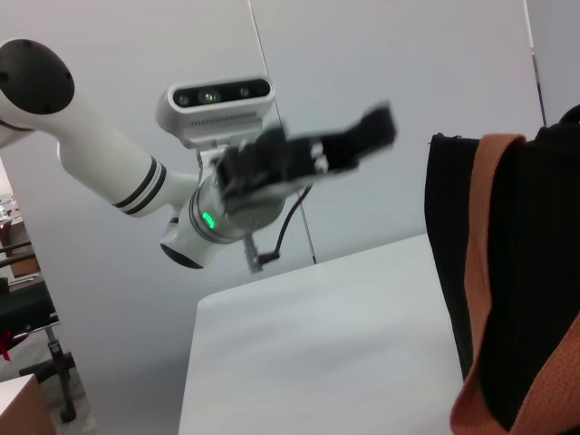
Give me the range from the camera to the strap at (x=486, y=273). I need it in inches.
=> 11.1 inches, roughly.
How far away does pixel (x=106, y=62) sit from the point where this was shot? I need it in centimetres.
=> Pixel (x=106, y=62) sits about 76.1 centimetres away.
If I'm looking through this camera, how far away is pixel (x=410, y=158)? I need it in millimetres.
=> 862 millimetres.
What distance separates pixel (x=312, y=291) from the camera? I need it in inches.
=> That's 29.2 inches.
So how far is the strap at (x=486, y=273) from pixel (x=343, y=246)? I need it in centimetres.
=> ~59.3 centimetres
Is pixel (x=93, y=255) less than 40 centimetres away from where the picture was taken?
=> nope
